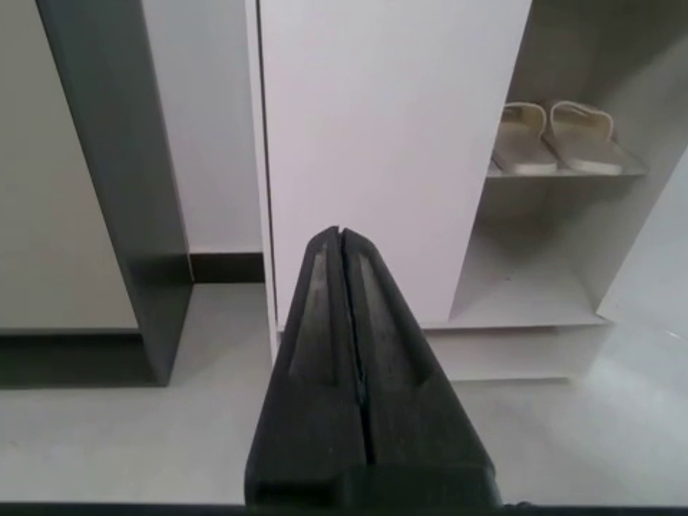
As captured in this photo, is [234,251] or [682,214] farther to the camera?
[234,251]

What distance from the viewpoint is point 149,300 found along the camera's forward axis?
0.651 metres

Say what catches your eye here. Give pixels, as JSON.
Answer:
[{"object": "shelf", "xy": [569, 174]}]

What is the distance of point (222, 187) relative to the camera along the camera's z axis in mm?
808

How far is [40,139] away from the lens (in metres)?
0.459

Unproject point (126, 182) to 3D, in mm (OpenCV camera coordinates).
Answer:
(-268, -93, 569)

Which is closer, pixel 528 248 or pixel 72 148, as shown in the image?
pixel 72 148

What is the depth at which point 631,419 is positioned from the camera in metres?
0.749

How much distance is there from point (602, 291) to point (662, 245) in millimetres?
106

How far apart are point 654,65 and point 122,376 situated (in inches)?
32.35

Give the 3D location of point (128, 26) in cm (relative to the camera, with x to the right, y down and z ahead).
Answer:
(-26.8, -28.6, 57.4)

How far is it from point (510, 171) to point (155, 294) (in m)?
0.507

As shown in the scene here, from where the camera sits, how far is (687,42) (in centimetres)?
55.2

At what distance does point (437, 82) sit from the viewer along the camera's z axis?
464mm

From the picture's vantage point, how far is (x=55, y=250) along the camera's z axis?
21.41 inches

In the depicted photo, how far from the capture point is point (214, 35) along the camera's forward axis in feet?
2.164

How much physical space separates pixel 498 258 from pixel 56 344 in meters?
0.719

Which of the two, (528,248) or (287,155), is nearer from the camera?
(287,155)
